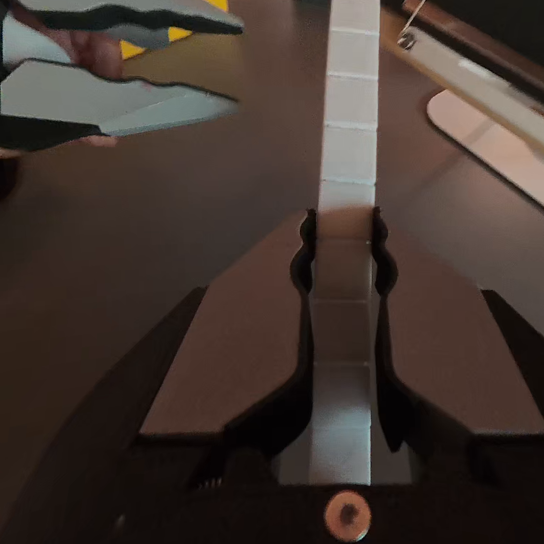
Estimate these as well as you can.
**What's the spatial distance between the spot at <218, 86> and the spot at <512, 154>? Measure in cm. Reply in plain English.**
A straight line from the spot at <218, 86> to the spot at <512, 154> would be 27.3 centimetres long.

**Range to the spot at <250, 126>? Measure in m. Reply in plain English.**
The camera sees the spot at <250, 126> at a depth of 0.340 metres.

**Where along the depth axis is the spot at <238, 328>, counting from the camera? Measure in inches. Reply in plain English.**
The camera is separated from the spot at <238, 328> by 3.4 inches.

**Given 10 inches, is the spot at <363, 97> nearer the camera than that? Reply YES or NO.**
YES

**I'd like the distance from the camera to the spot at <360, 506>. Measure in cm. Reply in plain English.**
The spot at <360, 506> is at a depth of 5.2 centimetres.

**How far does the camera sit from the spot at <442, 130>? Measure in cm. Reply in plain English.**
The spot at <442, 130> sits 31.0 centimetres from the camera.

